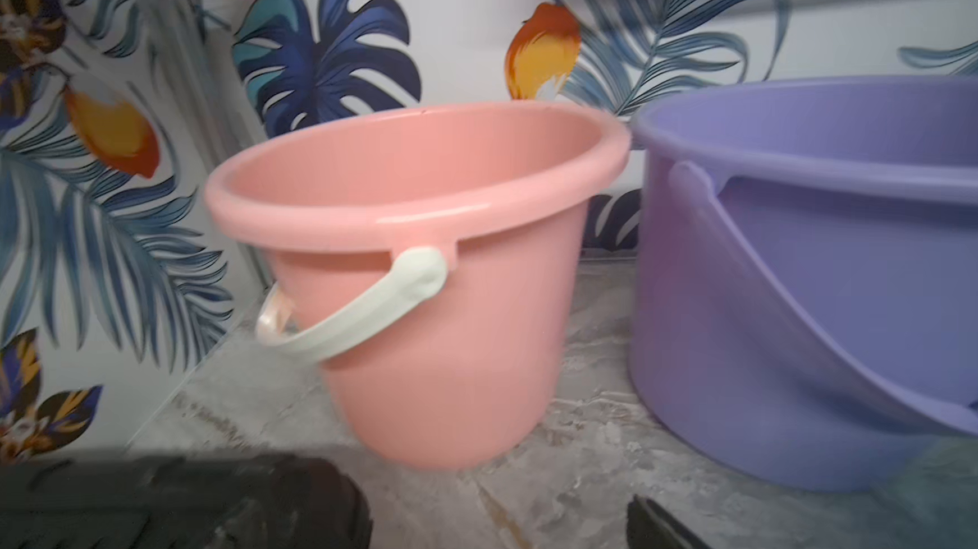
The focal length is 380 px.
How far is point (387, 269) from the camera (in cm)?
13.2
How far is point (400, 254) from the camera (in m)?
0.12
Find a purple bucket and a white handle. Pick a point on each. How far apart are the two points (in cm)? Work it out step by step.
Purple bucket: pixel (813, 326), depth ~ 13.4 cm
White handle: pixel (412, 281), depth ~ 12.2 cm
Difference in the image plane ~ 14.3 cm
Depth difference = 13.4 - 12.2 = 1.2 cm
Total distance = sqrt(difference in the image plane**2 + depth difference**2) = sqrt(14.3**2 + 1.2**2) = 14.4 cm
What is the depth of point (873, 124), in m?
0.23
